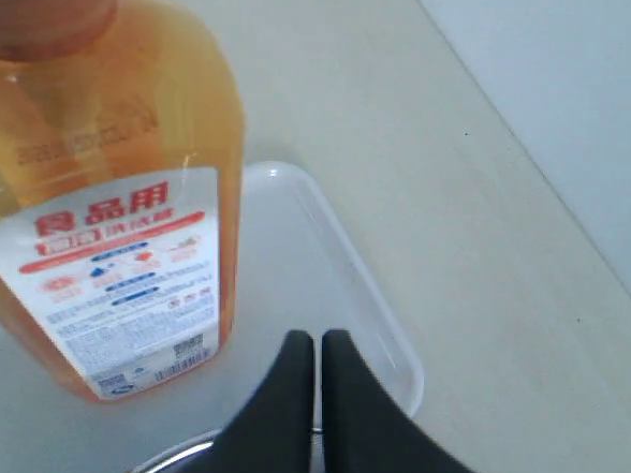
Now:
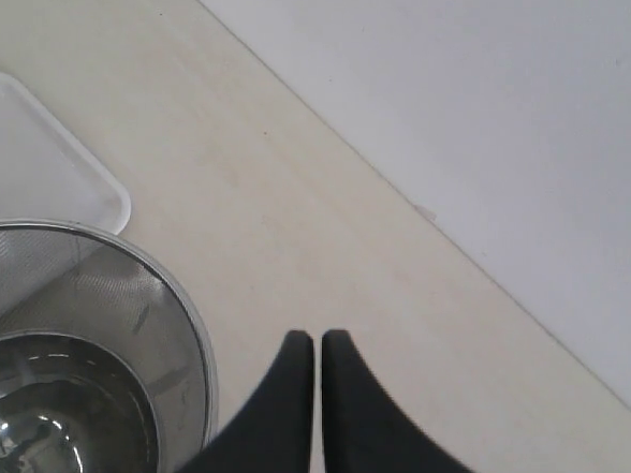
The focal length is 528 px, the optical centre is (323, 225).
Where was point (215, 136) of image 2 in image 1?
[520, 309]
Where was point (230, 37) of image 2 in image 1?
[540, 178]
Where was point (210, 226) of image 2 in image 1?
[512, 443]
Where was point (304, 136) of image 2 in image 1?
[627, 338]
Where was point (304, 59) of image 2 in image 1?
out of view
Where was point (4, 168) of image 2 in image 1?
[285, 290]
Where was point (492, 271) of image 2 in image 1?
out of view
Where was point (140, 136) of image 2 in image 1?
[434, 286]
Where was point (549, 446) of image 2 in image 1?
out of view
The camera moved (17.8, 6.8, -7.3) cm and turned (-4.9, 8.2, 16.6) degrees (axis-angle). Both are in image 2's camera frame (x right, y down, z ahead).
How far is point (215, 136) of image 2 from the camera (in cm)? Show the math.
Same point in image 1: (520, 309)
Lens distortion: small
Corrected for the turn = (520, 309) rotated by (4.9, -8.2, -16.6) degrees = (446, 215)
Parallax in x = 446 − 215 = 231 px
Pixels from centre = 446 − 323 = 123 px
Depth = (focal length × move right − pixels from centre × move ahead) ÷ parallax = (528 × 17.8 − 123 × (-7.3)) ÷ 231 = (9398.4 − (-897.9)) ÷ 231 = 10296.3 ÷ 231 = 44.6 cm
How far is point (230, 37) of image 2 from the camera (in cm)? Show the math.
Same point in image 1: (540, 178)
Lens distortion: small
Corrected for the turn = (540, 178) rotated by (4.9, -8.2, -16.6) degrees = (432, 88)
Parallax in x = 432 − 230 = 202 px
Pixels from centre = 432 − 323 = 109 px
Depth = (focal length × move right − pixels from centre × move ahead) ÷ parallax = (528 × 17.8 − 109 × (-7.3)) ÷ 202 = (9398.4 − (-795.7)) ÷ 202 = 10194.1 ÷ 202 = 50.5 cm
